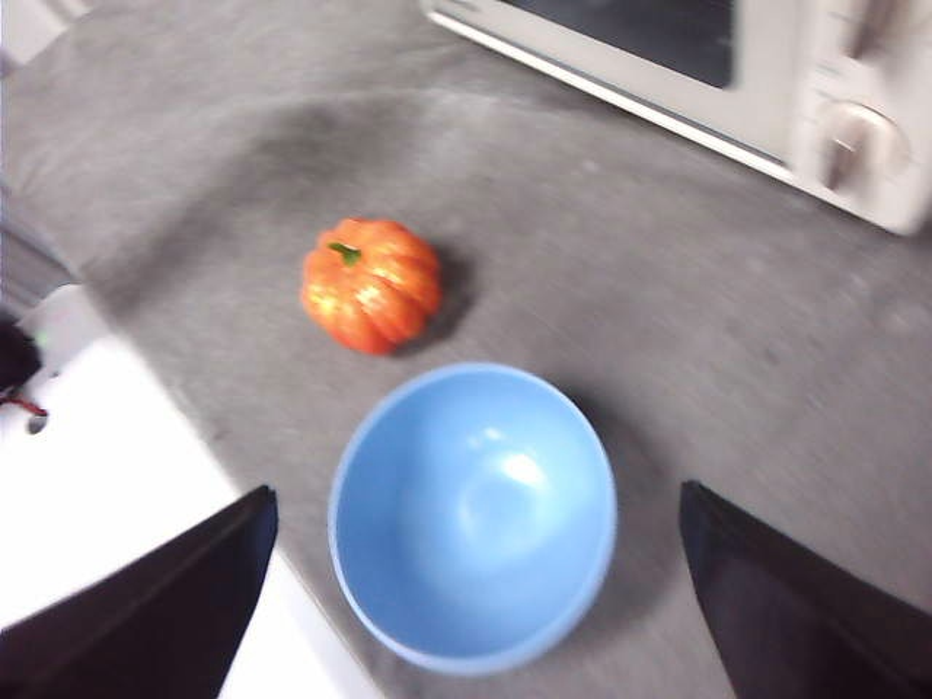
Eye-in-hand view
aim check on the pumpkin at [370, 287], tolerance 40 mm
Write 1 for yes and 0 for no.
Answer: 0
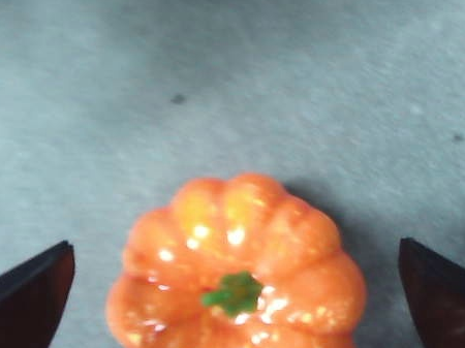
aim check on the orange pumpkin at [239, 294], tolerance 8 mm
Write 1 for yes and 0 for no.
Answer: 0
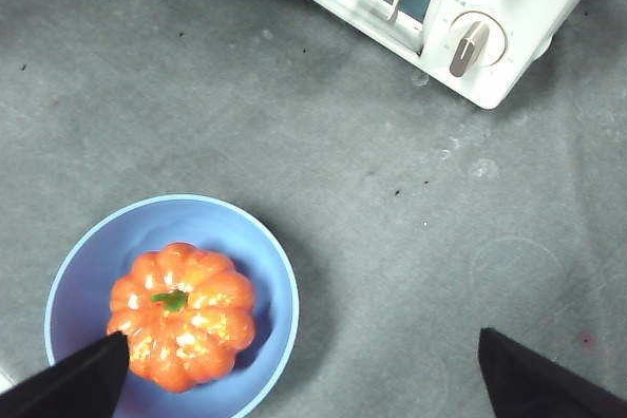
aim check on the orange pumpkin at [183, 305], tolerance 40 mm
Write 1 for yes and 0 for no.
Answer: 0
